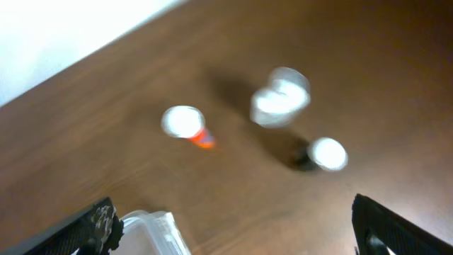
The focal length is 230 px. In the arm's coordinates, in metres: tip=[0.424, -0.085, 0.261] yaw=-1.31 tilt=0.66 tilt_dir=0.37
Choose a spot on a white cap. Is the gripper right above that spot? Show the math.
White cap: pixel (328, 154)
Going straight down, the gripper lands at: (240, 188)
Offset right in the image: about 0.097 m
Offset up in the image: about 0.039 m
Image right, in the arm's axes = (cos(yaw), sin(yaw)) = (cos(-1.31), sin(-1.31)) = (0.258, -0.966)
Image up, in the arm's axes = (-sin(yaw), cos(yaw)) = (0.966, 0.258)
Move = offset right * image right + offset up * image up = 0.097 * (0.258, -0.966) + 0.039 * (0.966, 0.258) = (0.063, -0.084) m
Goal = tip + move = (0.424, -0.085) + (0.063, -0.084) = (0.487, -0.169) m
Length of the move = sqrt(0.063^2 + (-0.084)^2) = 0.105 m
Lined up (within 0.02 m)? 0.105 >= 0.02, so no
